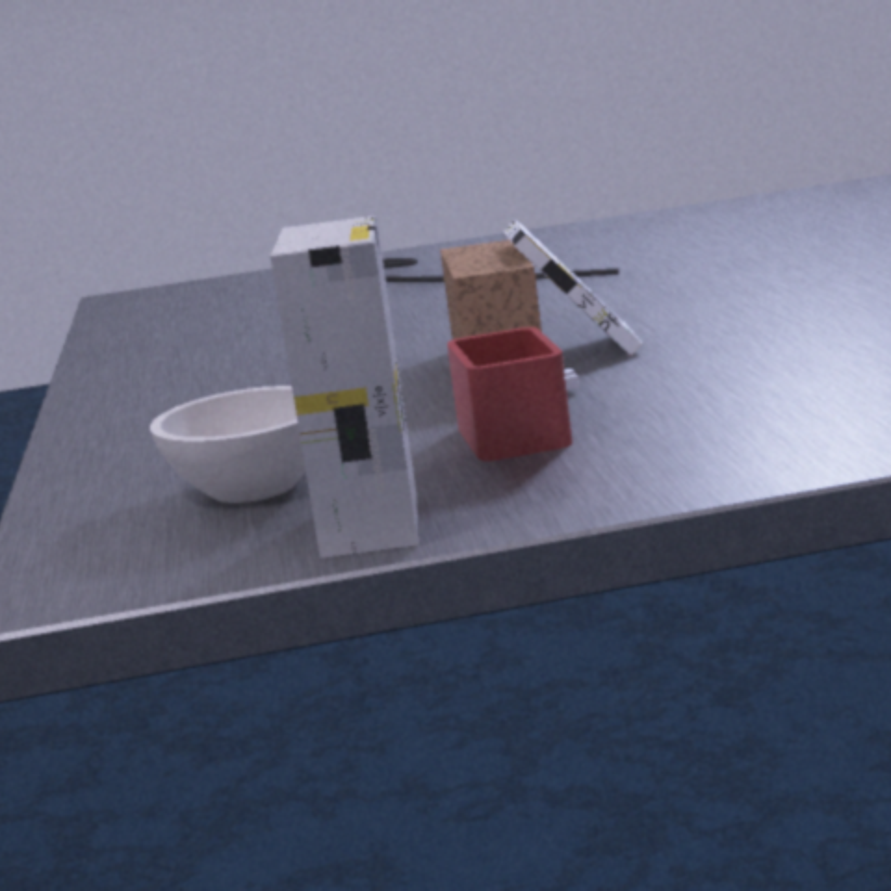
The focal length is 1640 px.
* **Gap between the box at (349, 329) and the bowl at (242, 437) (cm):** 1.7
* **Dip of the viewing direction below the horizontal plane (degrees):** 17
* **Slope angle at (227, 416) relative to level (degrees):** 70
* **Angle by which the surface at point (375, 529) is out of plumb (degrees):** 0
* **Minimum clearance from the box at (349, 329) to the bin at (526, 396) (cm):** 5.4
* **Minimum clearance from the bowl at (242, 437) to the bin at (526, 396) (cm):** 6.6
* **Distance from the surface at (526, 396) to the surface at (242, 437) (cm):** 14.0
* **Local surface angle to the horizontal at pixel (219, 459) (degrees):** 70
